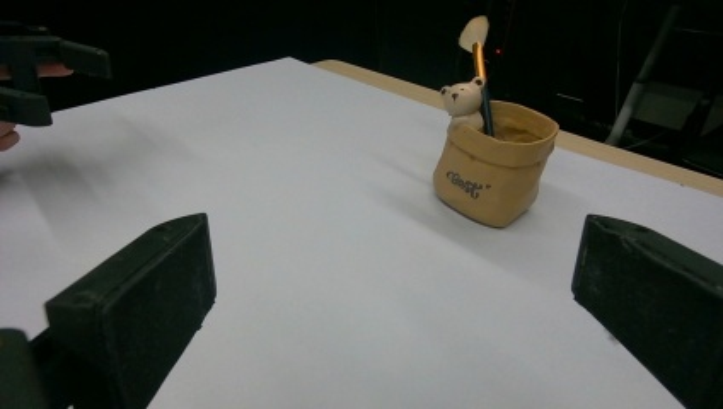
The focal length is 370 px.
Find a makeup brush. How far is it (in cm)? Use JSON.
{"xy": [473, 36], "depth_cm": 30.1}
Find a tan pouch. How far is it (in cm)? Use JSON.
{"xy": [488, 172], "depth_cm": 26.9}
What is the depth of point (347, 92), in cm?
53.3
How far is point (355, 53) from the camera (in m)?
1.580
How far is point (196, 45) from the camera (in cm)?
123.3
